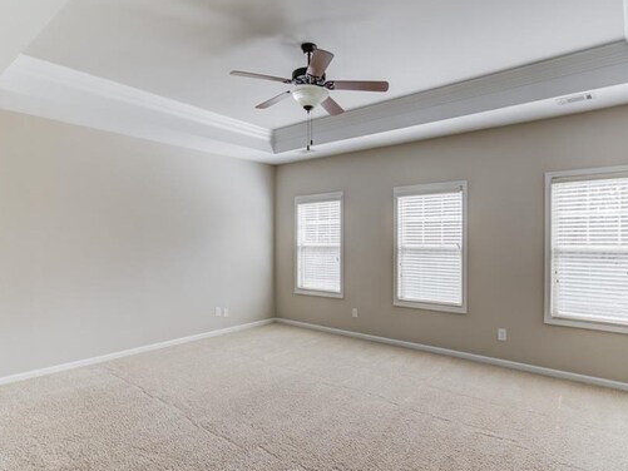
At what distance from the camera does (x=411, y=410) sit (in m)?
3.26

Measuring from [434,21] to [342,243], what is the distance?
3.51 meters

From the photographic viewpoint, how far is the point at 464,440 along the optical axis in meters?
2.76

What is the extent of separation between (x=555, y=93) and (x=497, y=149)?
3.32 ft

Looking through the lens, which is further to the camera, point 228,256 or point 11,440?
point 228,256

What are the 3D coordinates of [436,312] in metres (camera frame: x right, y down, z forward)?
(1.57, 0.98, 4.92)

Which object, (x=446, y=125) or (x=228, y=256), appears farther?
(x=228, y=256)

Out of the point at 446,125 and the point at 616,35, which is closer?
the point at 616,35

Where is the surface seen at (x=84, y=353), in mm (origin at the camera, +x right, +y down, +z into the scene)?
(-2630, 1365, 4604)

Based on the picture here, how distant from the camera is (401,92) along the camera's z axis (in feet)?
14.3

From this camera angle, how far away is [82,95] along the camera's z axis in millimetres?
3978

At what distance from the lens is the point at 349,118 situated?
16.5 ft

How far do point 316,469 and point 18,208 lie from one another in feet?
12.8

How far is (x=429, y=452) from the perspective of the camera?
2605 millimetres

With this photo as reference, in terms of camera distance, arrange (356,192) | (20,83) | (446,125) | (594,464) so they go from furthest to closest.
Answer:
1. (356,192)
2. (446,125)
3. (20,83)
4. (594,464)

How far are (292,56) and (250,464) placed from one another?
319 centimetres

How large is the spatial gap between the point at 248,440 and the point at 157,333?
2939mm

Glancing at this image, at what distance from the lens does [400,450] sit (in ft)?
8.69

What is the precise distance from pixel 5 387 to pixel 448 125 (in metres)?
5.31

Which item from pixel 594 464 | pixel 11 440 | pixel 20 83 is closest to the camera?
pixel 594 464

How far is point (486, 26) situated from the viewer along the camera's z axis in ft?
9.65

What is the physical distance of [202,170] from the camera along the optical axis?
5824 mm

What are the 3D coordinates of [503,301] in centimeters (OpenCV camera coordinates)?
(217, 75, 438)
